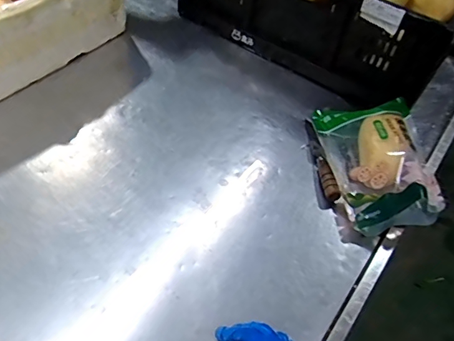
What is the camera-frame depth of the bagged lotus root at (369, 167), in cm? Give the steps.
Opposite edges: (313, 113), (436, 219)
True size parallel to the image plane ~ 29.7 cm
Size in the image = sqrt((436 - 313)**2 + (219 - 113)**2) = 162 px
Focal length ~ 450 px
Distance from the camera = focal length * true size / size in the image = 450 * 29.7 / 162 = 82.5 cm
